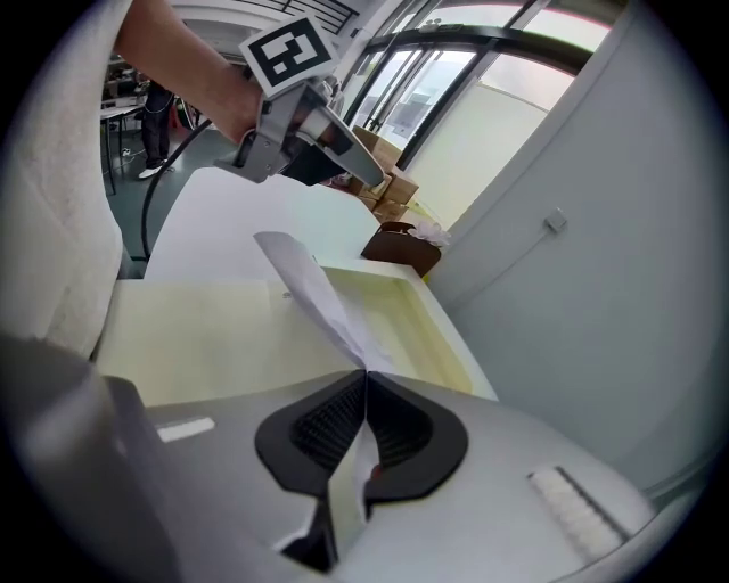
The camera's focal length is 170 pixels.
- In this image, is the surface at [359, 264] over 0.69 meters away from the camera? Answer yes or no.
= No.
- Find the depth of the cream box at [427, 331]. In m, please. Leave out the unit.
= 0.307
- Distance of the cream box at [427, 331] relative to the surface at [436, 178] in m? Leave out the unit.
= 1.434
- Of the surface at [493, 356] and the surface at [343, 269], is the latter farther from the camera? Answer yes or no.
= No.
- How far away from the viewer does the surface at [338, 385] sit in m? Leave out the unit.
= 0.087
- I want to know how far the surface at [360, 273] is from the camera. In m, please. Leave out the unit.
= 0.274
